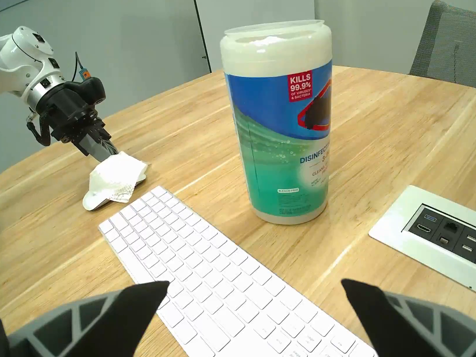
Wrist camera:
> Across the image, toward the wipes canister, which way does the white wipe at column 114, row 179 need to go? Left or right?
right
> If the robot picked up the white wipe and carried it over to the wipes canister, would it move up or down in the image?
up
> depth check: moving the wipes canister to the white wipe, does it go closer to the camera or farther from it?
farther
